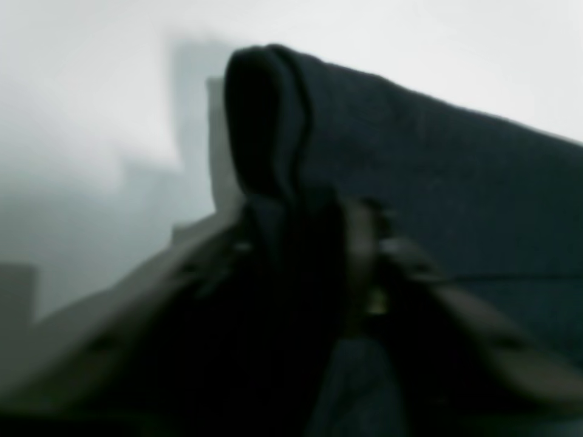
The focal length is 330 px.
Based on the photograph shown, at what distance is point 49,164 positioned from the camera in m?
0.110

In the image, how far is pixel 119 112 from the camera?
115 mm

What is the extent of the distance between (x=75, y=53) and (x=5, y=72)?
21mm

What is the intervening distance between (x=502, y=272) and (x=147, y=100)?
0.556 feet

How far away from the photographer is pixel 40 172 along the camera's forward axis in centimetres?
11.0

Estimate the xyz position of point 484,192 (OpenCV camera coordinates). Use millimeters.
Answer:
(90, -12, 149)

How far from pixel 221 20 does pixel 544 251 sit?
0.595 feet

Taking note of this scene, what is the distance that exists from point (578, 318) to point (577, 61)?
145 mm

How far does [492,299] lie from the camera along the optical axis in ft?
0.497

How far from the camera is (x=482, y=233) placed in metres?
0.150

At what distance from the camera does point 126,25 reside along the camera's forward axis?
0.376 ft

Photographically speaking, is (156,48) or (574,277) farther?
(574,277)

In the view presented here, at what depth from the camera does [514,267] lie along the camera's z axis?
0.508 feet

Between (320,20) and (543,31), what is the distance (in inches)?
5.22

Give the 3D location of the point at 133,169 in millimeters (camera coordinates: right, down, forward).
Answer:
(-54, -17, 117)

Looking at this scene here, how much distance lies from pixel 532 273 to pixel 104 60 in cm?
20.4

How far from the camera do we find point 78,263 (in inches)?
4.48

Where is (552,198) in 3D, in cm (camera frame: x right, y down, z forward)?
(13.2, -1.0, 15.9)

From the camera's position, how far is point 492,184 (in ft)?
0.491

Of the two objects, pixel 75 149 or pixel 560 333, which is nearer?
pixel 75 149
